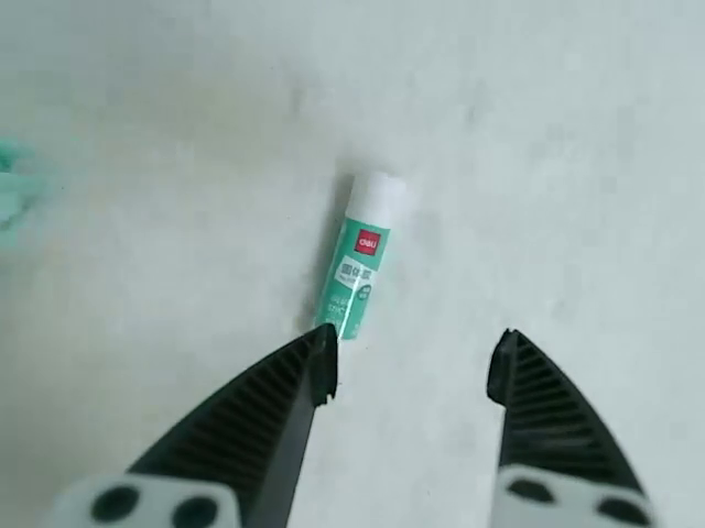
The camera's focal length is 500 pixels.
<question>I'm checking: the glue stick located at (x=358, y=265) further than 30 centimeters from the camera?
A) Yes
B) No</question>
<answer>B</answer>
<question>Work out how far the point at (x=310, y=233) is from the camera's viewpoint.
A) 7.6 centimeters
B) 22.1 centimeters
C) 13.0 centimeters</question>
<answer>B</answer>
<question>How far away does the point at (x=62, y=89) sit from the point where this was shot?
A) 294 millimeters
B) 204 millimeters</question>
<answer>B</answer>
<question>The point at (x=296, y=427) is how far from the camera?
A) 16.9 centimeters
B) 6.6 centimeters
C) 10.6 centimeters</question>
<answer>C</answer>
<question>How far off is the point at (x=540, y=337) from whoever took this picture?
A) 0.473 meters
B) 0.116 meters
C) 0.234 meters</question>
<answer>C</answer>
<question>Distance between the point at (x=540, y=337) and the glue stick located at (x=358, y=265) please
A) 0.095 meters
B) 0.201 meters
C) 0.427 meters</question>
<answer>A</answer>
